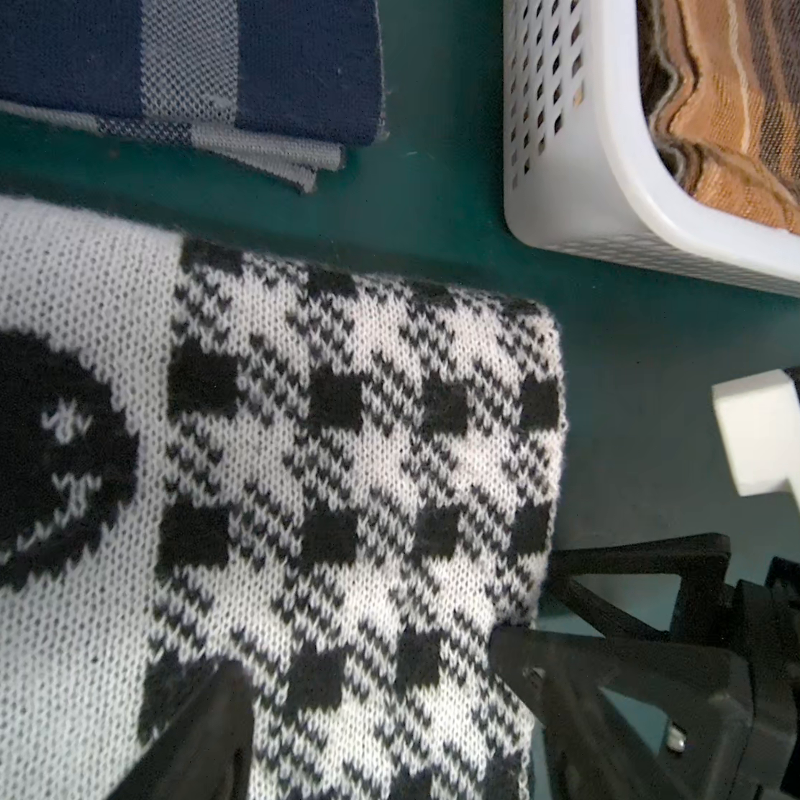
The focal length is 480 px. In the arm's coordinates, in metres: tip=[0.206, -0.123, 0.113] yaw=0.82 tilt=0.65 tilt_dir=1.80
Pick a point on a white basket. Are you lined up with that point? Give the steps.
White basket: at (592, 196)
Where the gripper would land if lowered vertically: (325, 606)
Error right in the picture ≈ 0.080 m
Error up in the picture ≈ 0.124 m
Picture right, in the arm's axes = (cos(yaw), sin(yaw)) = (cos(0.82), sin(0.82)) = (0.682, 0.731)
Picture up, in the arm's axes = (-sin(yaw), cos(yaw)) = (-0.731, 0.682)
Move = error right × picture right + error up × picture up = 0.080 × (0.682, 0.731) + 0.124 × (-0.731, 0.682) = (-0.036, 0.143) m
Target = tip + move = (0.206, -0.123) + (-0.036, 0.143) = (0.170, 0.020) m
Distance to move = √((-0.036)² + 0.143²) = 0.147 m
Lined up (within 0.02 m)? 0.147 ≥ 0.02, so no
